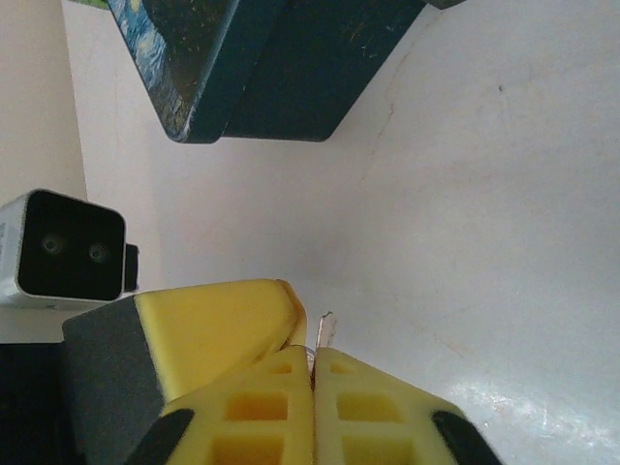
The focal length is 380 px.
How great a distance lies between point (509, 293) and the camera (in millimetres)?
130

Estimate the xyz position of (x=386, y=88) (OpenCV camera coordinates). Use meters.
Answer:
(0.032, -0.060, 0.157)

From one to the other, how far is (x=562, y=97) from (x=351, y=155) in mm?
85

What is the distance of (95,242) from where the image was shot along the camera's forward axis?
0.528ft

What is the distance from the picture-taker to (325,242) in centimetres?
19.5

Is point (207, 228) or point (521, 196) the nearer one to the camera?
point (521, 196)

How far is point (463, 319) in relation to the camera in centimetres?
14.4

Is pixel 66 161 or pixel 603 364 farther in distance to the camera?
pixel 66 161

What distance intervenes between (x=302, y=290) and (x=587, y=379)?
0.435ft

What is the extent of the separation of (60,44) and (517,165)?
71.7 centimetres

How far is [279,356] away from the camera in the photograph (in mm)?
85

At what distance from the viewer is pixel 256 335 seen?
9.6cm

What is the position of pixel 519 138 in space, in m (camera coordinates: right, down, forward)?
(0.068, -0.031, 0.122)

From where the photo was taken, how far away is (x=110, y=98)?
0.435 m

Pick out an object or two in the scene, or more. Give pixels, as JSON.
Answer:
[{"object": "key", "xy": [325, 328]}]

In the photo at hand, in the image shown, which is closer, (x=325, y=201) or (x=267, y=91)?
(x=267, y=91)

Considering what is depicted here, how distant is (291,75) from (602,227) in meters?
0.110

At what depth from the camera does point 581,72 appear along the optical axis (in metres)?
0.108
